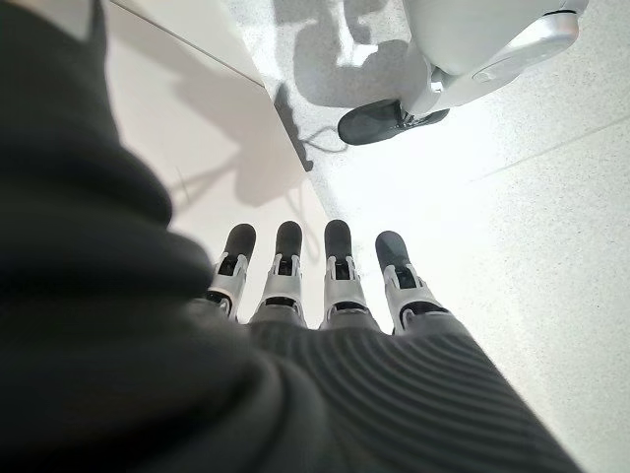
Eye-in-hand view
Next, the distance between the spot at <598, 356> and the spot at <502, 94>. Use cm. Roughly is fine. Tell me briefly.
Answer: roughly 50cm
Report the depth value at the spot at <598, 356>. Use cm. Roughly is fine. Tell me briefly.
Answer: Around 52cm.
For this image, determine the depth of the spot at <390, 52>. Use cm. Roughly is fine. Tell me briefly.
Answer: Its depth is about 48cm.
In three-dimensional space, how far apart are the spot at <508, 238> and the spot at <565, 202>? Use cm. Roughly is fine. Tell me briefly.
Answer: It comes to 10cm.
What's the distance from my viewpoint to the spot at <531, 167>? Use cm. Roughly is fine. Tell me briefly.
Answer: It's 47cm away.
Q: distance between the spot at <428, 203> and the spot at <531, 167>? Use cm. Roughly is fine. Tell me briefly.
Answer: I'd say 16cm.
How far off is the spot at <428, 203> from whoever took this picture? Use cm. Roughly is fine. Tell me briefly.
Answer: It's about 52cm away.
